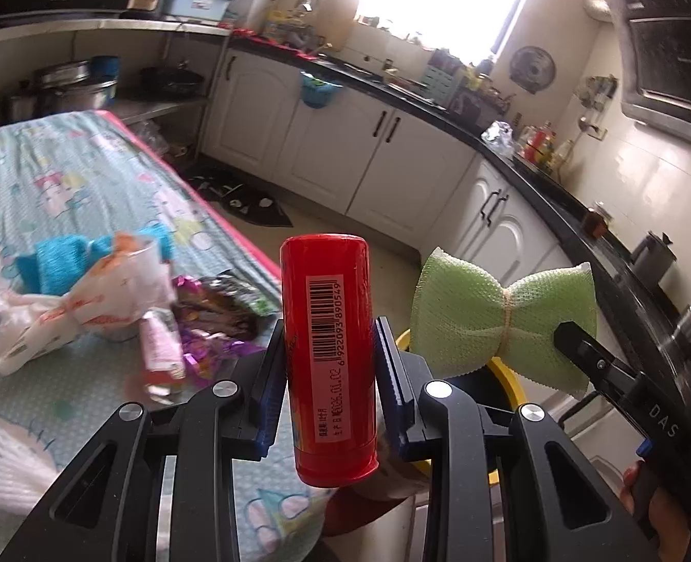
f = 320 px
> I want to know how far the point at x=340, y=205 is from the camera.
Estimated at 154.4 centimeters.
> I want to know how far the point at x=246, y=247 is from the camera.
Estimated at 38.1 centimeters.
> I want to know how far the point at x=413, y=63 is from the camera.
Estimated at 150.8 centimeters.
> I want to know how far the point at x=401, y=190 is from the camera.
Estimated at 143.8 centimeters.
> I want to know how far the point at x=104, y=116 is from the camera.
Estimated at 46.7 centimeters.
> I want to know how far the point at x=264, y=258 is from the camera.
Estimated at 37.9 centimeters.
